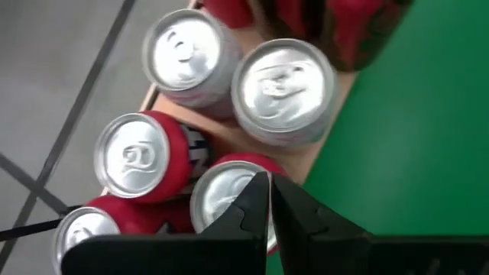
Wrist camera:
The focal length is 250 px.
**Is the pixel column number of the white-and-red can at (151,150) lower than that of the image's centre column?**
Yes

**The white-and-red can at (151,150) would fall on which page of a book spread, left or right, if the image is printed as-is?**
Left

